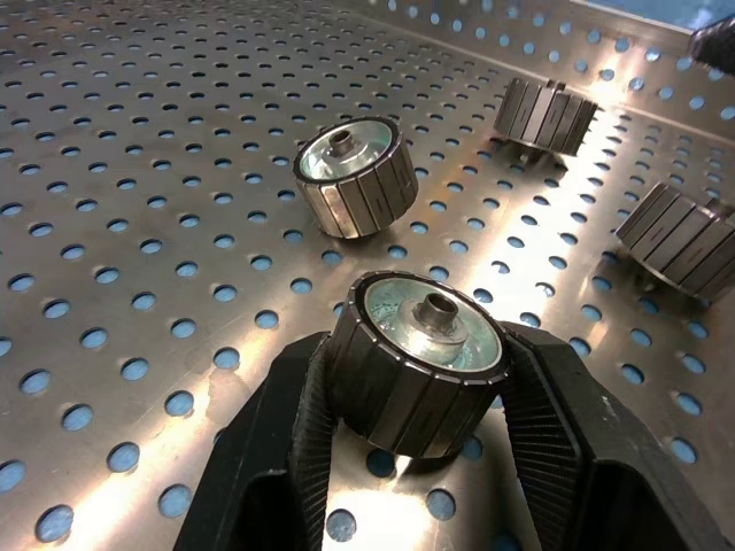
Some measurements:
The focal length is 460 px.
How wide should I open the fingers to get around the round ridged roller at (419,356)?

about 3.6 cm

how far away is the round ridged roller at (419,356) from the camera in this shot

about 8.3 cm

